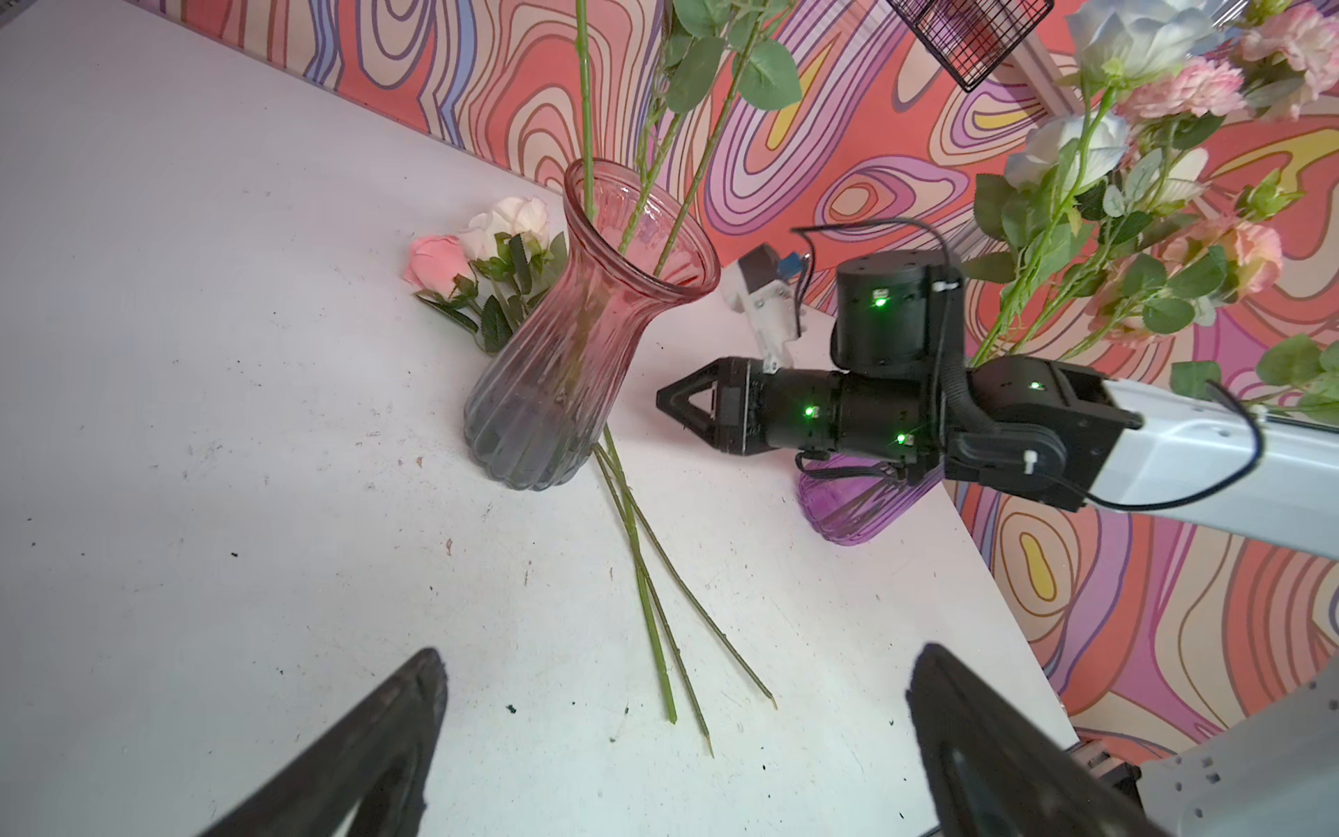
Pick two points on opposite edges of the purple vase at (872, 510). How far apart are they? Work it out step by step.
Real span ≈ 6.6 cm
Edge pixels: (870, 477), (874, 535)
Span in pixels = √((874 − 870)² + (535 − 477)²) = 58 px
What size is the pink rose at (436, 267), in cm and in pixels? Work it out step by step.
Real span ≈ 5.0 cm
Edge pixels: (428, 289), (449, 235)
Span in pixels = √((449 − 428)² + (289 − 235)²) = 58 px
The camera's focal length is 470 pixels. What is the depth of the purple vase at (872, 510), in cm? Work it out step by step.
Depth = focal length × real span / span in pixels = 470 × 6.6 / 58 = 53.5 cm
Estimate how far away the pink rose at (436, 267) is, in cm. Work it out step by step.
Depth = focal length × real span / span in pixels = 470 × 5.0 / 58 = 40.5 cm
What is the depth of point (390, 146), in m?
0.508
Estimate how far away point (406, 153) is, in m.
0.514
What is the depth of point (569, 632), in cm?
33.3
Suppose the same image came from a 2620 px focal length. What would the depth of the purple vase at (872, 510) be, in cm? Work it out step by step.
Depth = focal length × real span / span in pixels = 2620 × 6.6 / 58 = 298.1 cm
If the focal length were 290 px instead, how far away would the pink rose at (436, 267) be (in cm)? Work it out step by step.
Depth = focal length × real span / span in pixels = 290 × 5.0 / 58 = 25.0 cm
